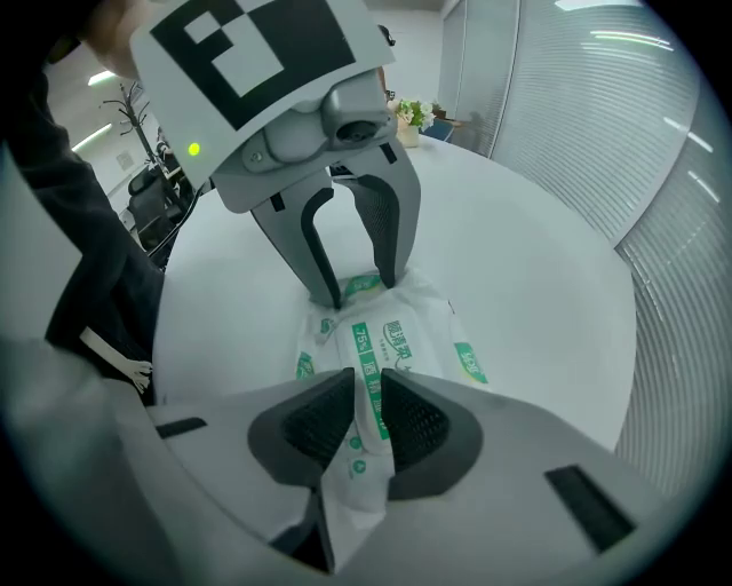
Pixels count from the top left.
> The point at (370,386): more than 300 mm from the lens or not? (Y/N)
N
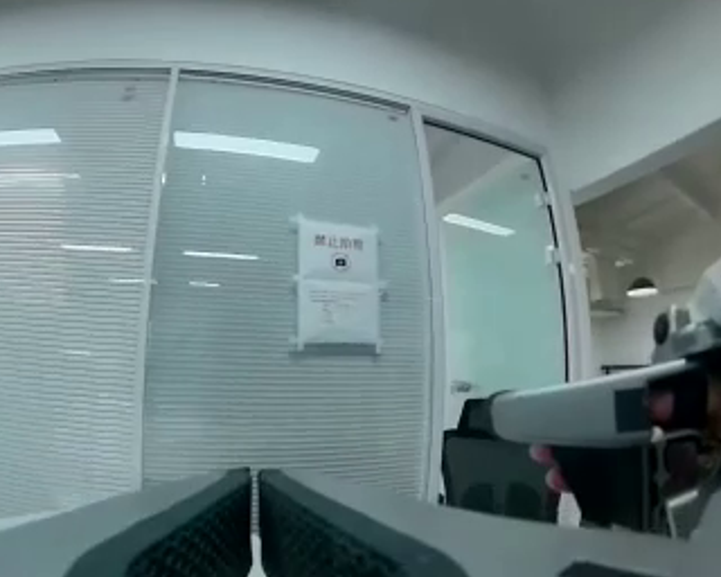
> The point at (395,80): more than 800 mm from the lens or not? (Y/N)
Y
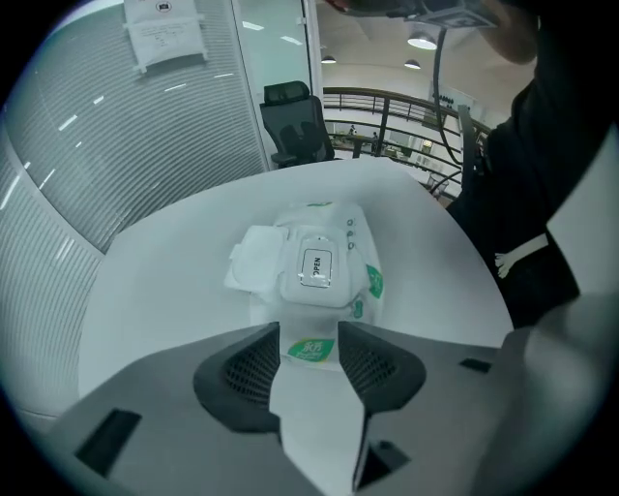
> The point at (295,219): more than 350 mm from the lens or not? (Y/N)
N
